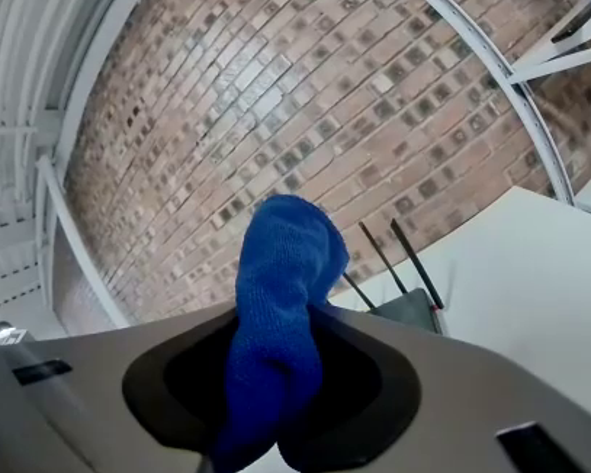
If I drew a straight line from point (x=430, y=319) to point (x=92, y=309), how long would it be in mm? Format: JSON
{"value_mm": 3089}
What's the z-distance of point (x=198, y=211) from the camera in mm? Format: JSON
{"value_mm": 839}
Is it the case that point (x=92, y=309) lies farther from the camera than point (x=116, y=195)? Format: JSON
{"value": true}
